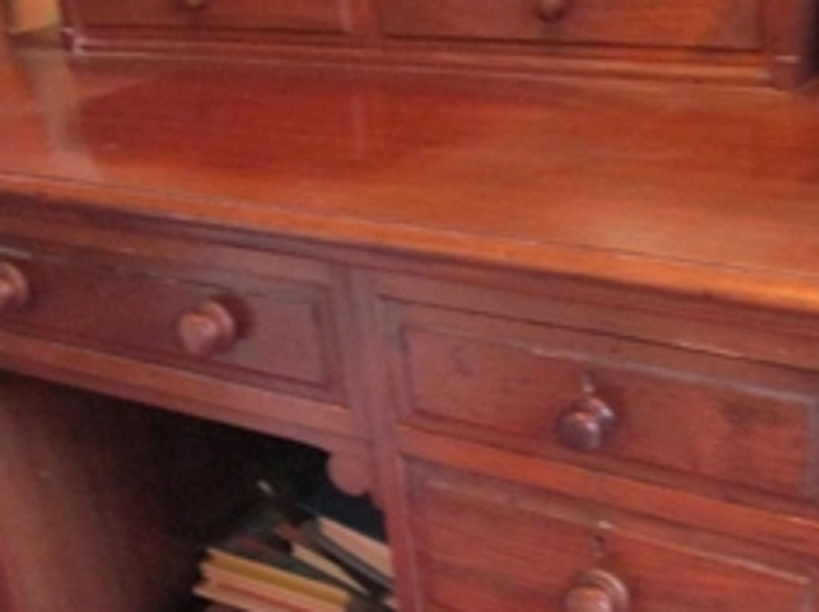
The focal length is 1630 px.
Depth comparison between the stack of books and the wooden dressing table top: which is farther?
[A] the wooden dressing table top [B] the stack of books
B
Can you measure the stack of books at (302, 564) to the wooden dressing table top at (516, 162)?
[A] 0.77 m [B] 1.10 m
A
